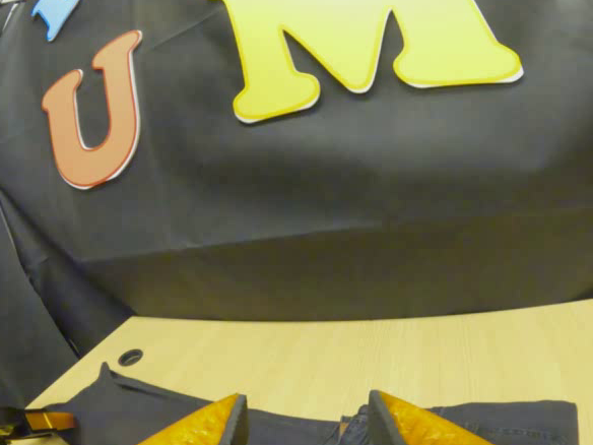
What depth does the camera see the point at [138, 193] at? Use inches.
The depth is 18.9 inches.
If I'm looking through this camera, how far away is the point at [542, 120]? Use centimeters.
Estimated at 27.6 centimeters.
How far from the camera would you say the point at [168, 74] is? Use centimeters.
Estimated at 41.3 centimeters.
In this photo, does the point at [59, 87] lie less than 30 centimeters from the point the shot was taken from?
Nope.
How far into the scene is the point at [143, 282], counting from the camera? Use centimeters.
That's 54.7 centimeters.
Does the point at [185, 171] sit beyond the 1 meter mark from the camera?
Nope.
